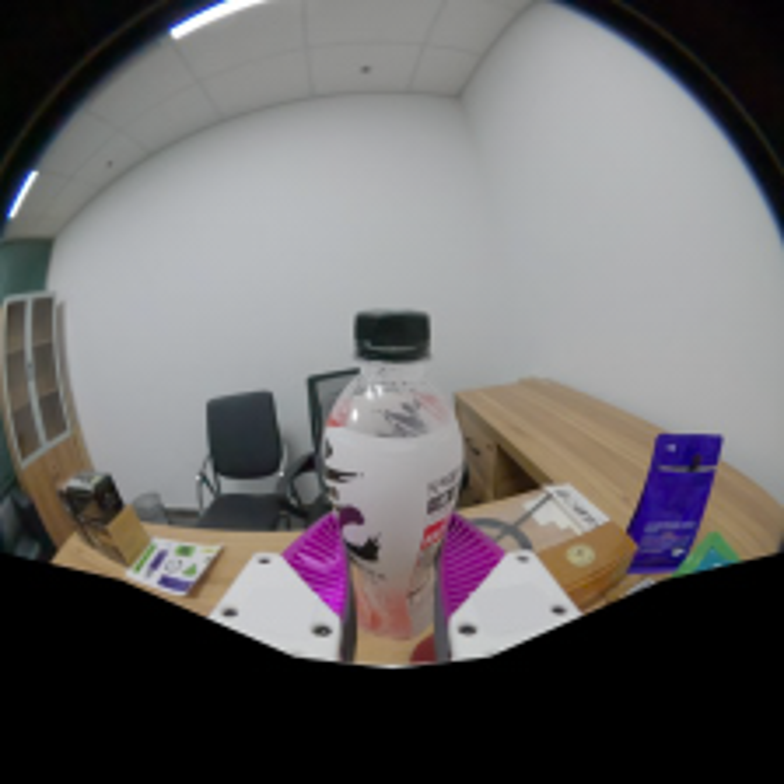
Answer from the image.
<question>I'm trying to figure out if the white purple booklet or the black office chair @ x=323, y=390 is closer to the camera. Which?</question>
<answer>The white purple booklet.</answer>
